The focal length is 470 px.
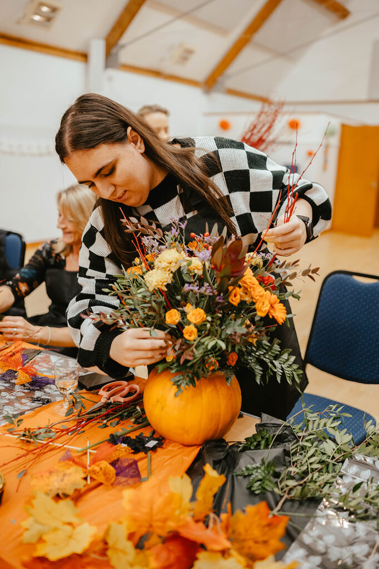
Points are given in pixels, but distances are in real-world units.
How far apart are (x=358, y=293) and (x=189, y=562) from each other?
1327 millimetres

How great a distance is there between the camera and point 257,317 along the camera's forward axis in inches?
33.8

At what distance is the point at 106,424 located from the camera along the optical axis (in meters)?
1.05

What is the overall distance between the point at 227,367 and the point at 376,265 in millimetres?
5994

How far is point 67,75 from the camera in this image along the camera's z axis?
6.64 m

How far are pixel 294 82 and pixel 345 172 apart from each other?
6.75 ft

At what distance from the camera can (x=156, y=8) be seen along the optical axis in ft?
21.8

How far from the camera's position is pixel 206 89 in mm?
9281

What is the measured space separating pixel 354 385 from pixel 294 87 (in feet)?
22.4

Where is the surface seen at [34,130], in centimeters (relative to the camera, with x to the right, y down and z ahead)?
(-210, -208, 633)

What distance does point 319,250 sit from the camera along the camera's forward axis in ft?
23.3

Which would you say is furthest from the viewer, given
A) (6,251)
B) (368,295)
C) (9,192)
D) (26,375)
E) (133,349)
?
(9,192)

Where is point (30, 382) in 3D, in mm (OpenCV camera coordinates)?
(-442, 271, 1305)

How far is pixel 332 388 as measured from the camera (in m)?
2.85

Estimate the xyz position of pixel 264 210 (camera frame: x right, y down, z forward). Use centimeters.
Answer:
(21, -20, 128)

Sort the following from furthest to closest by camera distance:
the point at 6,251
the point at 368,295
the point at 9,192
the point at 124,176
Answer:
the point at 9,192 > the point at 6,251 > the point at 368,295 > the point at 124,176

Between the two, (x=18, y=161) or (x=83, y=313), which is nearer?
(x=83, y=313)

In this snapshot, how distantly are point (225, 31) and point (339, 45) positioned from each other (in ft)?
6.25

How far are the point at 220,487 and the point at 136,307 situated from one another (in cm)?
36

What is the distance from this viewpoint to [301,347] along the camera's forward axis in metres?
3.31

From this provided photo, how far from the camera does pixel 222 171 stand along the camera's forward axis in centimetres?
125

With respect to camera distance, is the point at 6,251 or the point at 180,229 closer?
the point at 180,229

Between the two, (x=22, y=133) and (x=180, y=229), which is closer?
(x=180, y=229)
